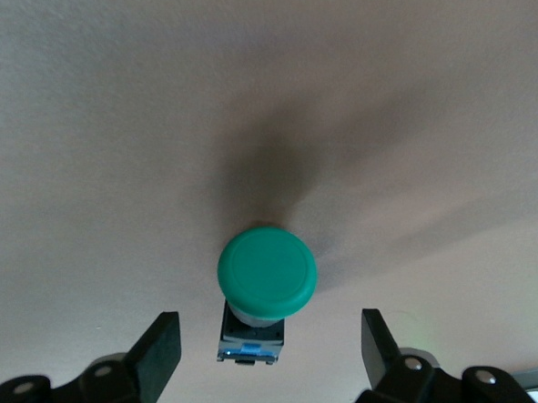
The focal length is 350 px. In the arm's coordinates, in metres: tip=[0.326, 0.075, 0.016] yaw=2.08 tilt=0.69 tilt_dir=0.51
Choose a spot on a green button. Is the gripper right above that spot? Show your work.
Green button: pixel (268, 273)
Where the gripper would land: (272, 321)
Gap right in the picture ≈ 0.002 m
Gap up in the picture ≈ 0.046 m
Picture right, in the arm's axes = (cos(yaw), sin(yaw)) = (cos(2.08), sin(2.08)) = (-0.487, 0.873)
Picture up, in the arm's axes = (-sin(yaw), cos(yaw)) = (-0.873, -0.487)
Move = gap right × picture right + gap up × picture up = 0.002 × (-0.487, 0.873) + 0.046 × (-0.873, -0.487) = (-0.041, -0.021) m
New position = tip + move = (0.326, 0.075) + (-0.041, -0.021) = (0.285, 0.054) m
Distance to move = √((-0.041)² + (-0.021)²) = 0.046 m
Lined up (within 0.02 m)? 0.046 ≥ 0.02, so no
